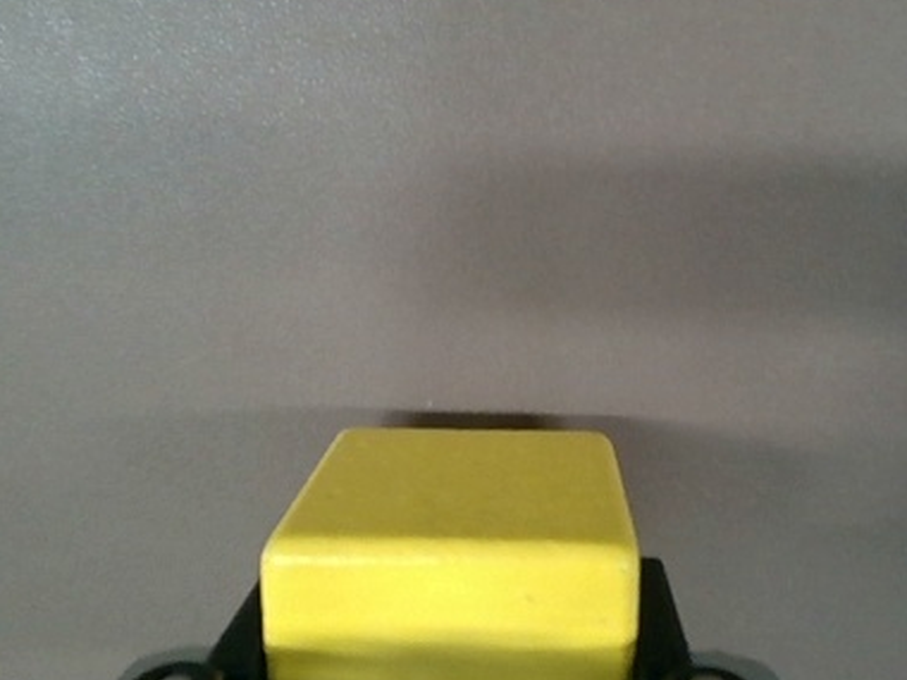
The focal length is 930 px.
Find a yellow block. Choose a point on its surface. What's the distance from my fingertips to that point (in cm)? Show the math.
Where the fingertips would meet: pixel (472, 609), depth ≈ 16.4 cm
Yellow block: pixel (449, 569), depth ≈ 12.0 cm
Ahead = object depth − fingertip depth = 12.0 − 16.4 = -4.4 cm
Right of the fingertips ≈ 0.0 cm
Down from the fingertips ≈ -2.1 cm
Total distance = √(ahead² + right² + down²) = √((-4.4)² + 0.0² + (-2.1)²) = 4.9 cm
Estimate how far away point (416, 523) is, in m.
0.127
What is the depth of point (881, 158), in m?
0.166
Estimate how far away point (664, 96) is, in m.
0.165
